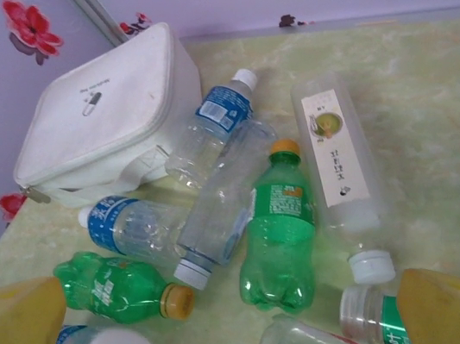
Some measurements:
Q1. Were the orange cap located at (285, 146) and the blue-labelled bottle located at (213, 120) swapped, would the camera then see the blue-labelled bottle located at (213, 120) to the left or right of the orange cap located at (285, 146)?
Options: right | left
A1. right

Q2. Which is horizontally closer to the left edge of the image, the orange cap located at (285, 146) or the blue-labelled bottle located at (213, 120)?
Options: the blue-labelled bottle | the orange cap
A2. the blue-labelled bottle

